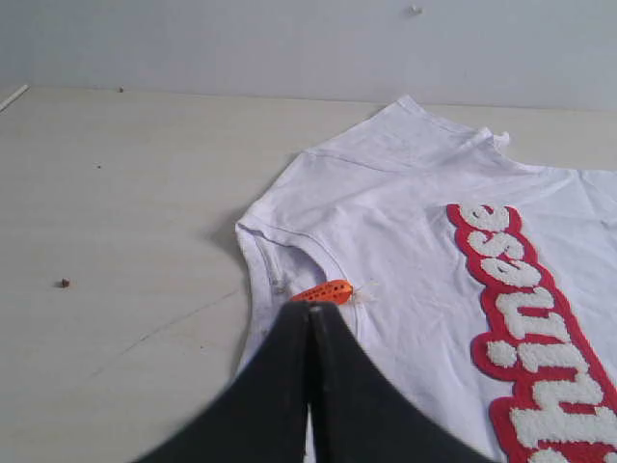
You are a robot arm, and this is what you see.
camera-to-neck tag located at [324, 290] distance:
344 mm
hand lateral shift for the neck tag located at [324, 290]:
11 mm right
